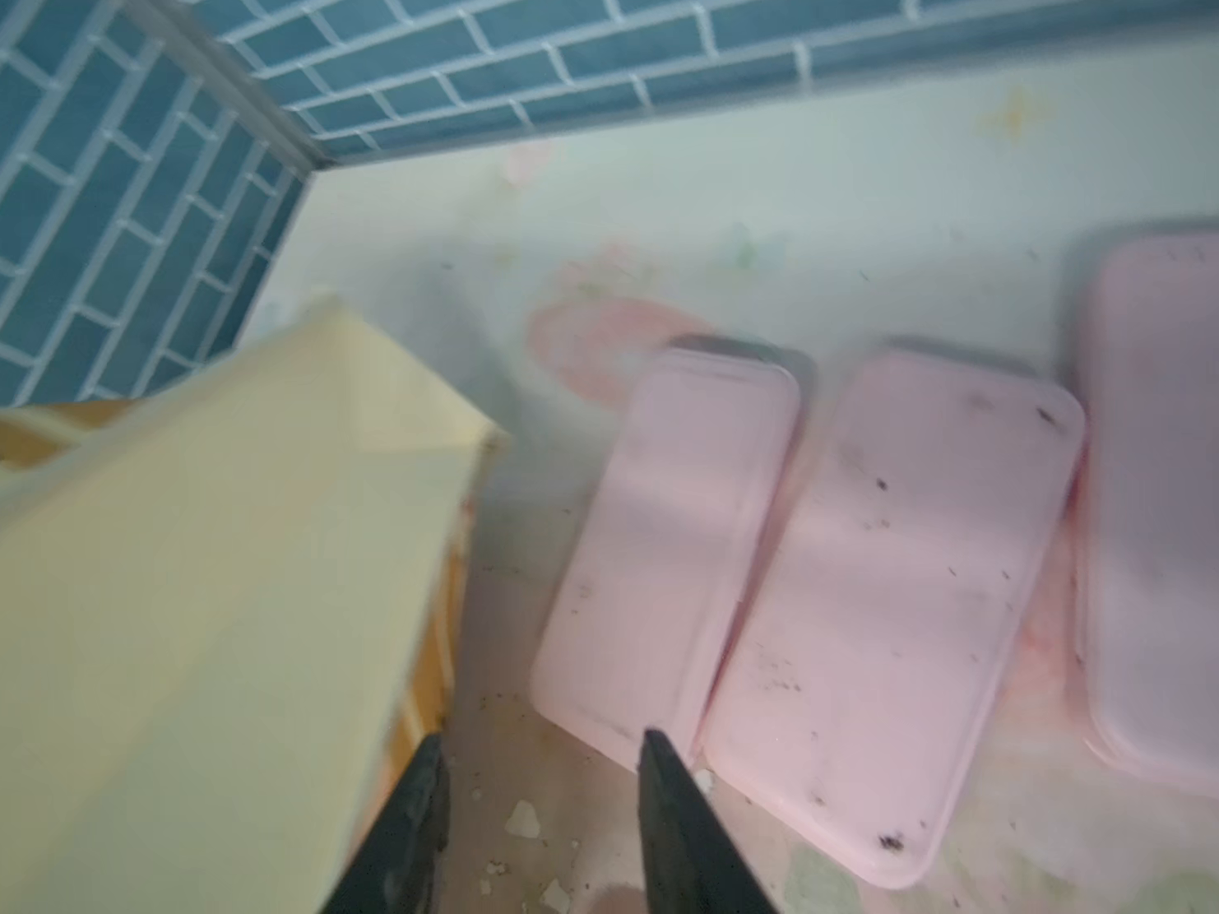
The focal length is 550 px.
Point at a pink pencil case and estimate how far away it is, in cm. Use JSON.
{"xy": [666, 549], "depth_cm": 28.3}
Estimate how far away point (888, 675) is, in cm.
22.4
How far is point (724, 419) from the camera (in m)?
0.291
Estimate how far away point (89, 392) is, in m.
0.553
